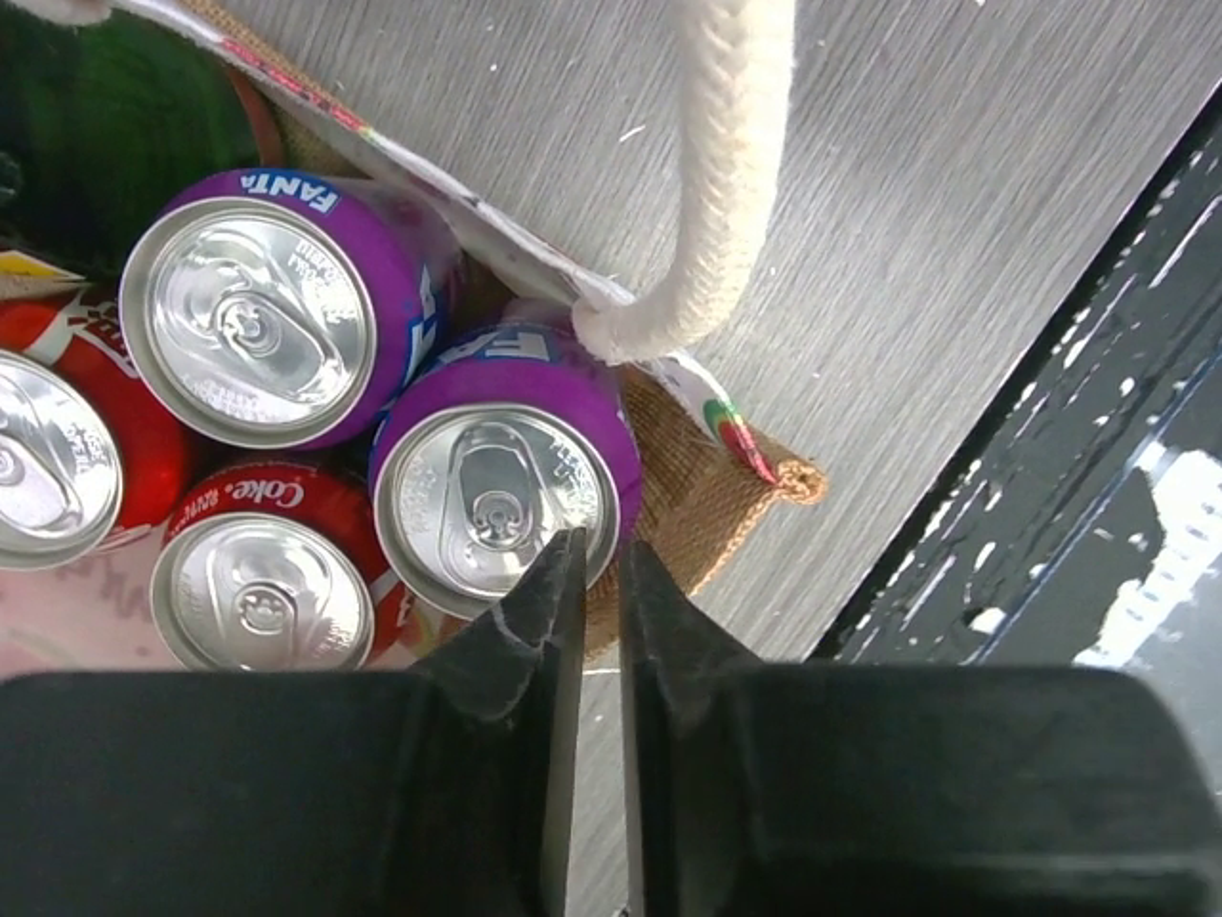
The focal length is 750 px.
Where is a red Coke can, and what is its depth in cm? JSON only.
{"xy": [100, 463], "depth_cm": 16.7}
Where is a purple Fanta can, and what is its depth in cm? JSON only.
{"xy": [287, 297], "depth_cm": 15.9}
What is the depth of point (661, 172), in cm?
26.3
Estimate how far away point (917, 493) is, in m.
0.31
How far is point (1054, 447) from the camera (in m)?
0.31
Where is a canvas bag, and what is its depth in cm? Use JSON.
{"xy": [745, 467], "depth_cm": 16.2}
